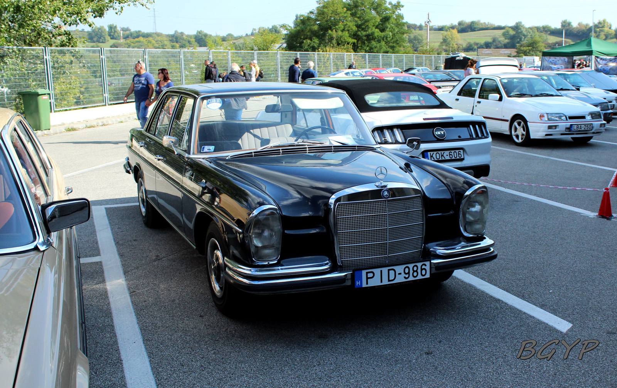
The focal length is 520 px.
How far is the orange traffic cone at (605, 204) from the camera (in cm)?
607.8
